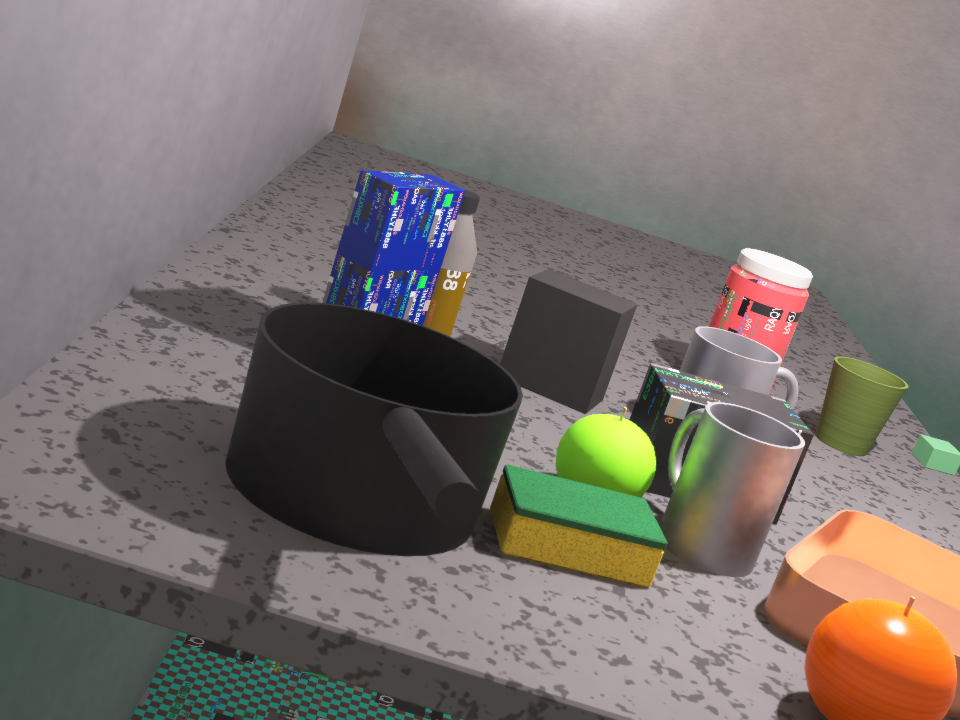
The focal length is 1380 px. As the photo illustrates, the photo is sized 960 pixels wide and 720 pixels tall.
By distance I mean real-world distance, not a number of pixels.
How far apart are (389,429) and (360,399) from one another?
3.1 centimetres

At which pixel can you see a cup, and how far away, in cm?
[857,405], 130.1 cm

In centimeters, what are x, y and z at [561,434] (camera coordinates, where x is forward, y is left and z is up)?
(111.8, -6.6, -6.0)

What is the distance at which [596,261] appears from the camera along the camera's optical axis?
5.890 ft

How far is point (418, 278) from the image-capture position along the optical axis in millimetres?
1095

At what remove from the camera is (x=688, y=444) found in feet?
3.43

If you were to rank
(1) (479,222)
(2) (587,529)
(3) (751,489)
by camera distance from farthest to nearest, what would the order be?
(1) (479,222) > (3) (751,489) > (2) (587,529)

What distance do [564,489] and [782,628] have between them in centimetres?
16.5

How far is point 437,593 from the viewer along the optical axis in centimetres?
79.4

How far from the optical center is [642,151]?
3.35 m

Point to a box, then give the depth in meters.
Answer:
[567,339], 1.179 meters

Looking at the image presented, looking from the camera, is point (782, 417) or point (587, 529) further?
point (782, 417)

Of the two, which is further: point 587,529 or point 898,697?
point 587,529

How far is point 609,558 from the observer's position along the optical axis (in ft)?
2.88

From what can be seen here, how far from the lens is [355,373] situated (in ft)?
3.11

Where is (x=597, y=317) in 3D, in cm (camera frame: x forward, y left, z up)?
(116.6, -9.9, 3.6)

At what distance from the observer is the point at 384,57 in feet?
10.72

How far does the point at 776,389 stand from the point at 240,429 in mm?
774

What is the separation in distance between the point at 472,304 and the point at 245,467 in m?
0.60
